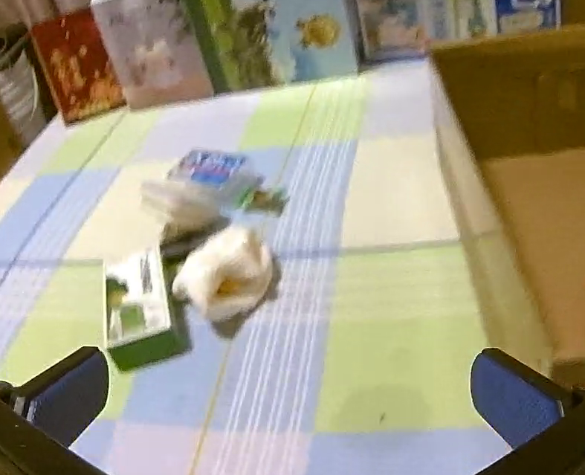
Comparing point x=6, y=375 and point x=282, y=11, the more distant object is point x=282, y=11.
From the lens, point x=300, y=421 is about 0.351 m away.
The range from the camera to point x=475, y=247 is 0.362 m.
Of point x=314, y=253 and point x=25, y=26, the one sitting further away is point x=25, y=26.
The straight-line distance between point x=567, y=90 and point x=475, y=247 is 0.212 m.
